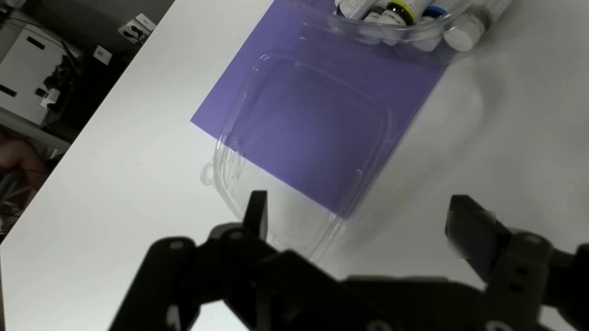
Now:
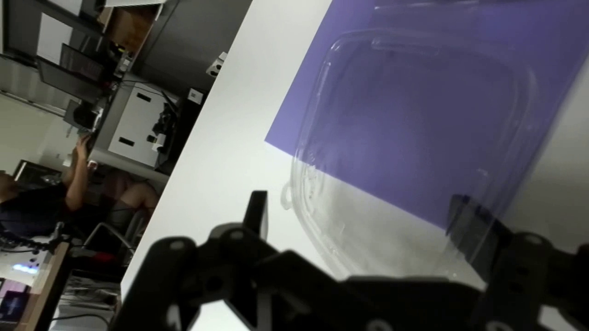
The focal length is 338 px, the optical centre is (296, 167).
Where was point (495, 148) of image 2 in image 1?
[364, 157]
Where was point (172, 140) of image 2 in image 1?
[68, 99]
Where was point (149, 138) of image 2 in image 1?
[38, 91]
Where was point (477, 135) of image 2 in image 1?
[355, 147]
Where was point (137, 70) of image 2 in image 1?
[30, 9]
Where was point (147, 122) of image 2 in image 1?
[37, 73]
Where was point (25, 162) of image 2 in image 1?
out of view
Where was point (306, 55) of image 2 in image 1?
[238, 53]
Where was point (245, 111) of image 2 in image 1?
[171, 90]
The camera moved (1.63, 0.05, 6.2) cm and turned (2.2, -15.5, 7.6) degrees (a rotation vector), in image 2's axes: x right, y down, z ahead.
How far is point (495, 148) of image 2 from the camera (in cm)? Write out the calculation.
In image 1: (364, 157)
Lens distortion: small
With the camera's turn undone = (364, 157) rotated by (-2.2, 15.5, -7.6) degrees = (466, 153)
Shift in x = 466 - 495 = -29 px
Pixels from centre = 466 - 296 = 170 px
Depth = (focal length * move right - pixels from centre * move ahead) / shift = (338 * 1.63 - 170 * 6.2) / (-29) = (550.94 - 1054) / (-29) = -503.06 / (-29) = 17.3 cm
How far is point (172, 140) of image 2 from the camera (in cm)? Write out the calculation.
In image 1: (68, 99)
Lens distortion: small
With the camera's turn undone = (68, 99) rotated by (-2.2, 15.5, -7.6) degrees = (179, 141)
Shift in x = 179 - 172 = 7 px, too small to triangulate
Depth by eye: about 191.4 cm
